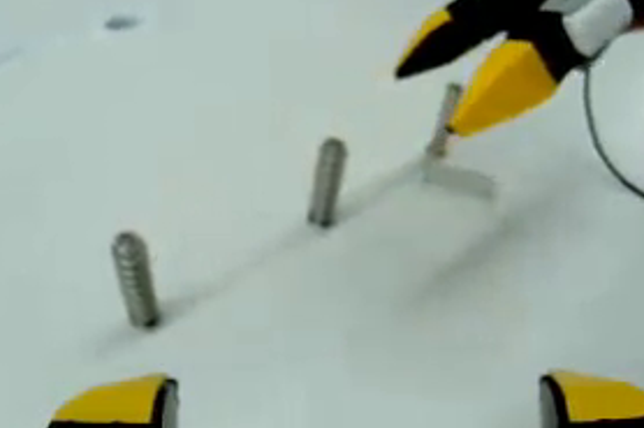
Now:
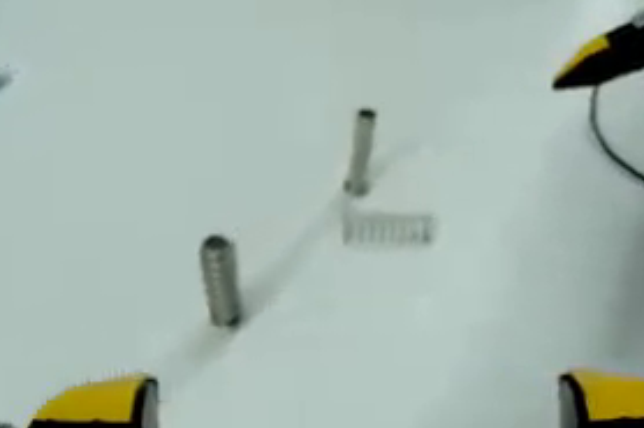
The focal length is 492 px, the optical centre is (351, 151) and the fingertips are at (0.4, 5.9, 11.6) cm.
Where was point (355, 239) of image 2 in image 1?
[434, 184]
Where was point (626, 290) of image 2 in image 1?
[636, 301]
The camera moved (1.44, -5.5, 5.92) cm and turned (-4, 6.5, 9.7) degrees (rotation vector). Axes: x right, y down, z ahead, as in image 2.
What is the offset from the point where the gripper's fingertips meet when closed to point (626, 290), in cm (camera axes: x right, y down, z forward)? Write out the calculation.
In image 1: (636, 301)
Lens distortion: too large to triangulate
Estimated depth ≈ 26.1 cm
Right of the camera ≈ 17.0 cm
Down from the camera ≈ 8.6 cm
Offset = (right, down, depth) − fingertips = (17.0, 8.6, 26.1) − (0.4, 5.9, 11.6) = (16.6, 2.7, 14.5) cm
Between the fingers? no
